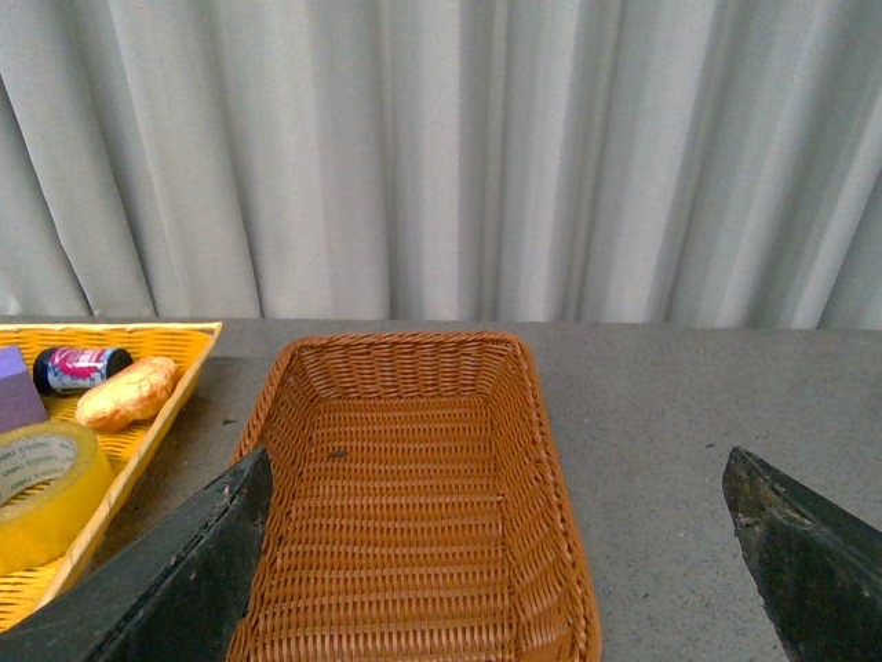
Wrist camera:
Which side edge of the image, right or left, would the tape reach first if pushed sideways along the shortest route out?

left

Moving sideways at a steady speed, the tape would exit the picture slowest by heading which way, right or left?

right

